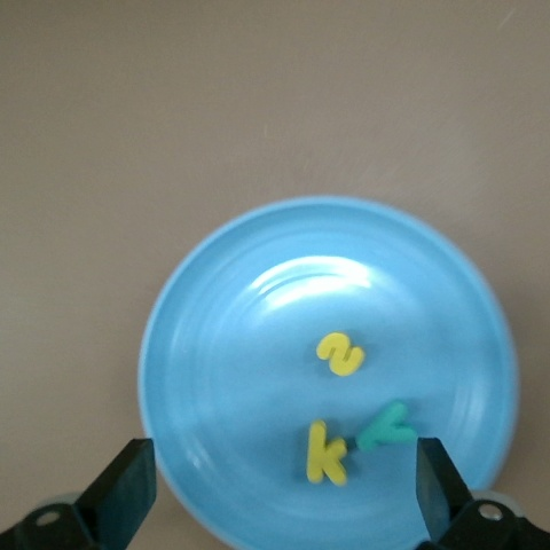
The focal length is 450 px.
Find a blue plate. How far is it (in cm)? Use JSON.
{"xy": [232, 331], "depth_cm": 25.6}
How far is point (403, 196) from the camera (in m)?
0.258
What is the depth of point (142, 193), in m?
0.267
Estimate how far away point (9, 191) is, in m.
0.273
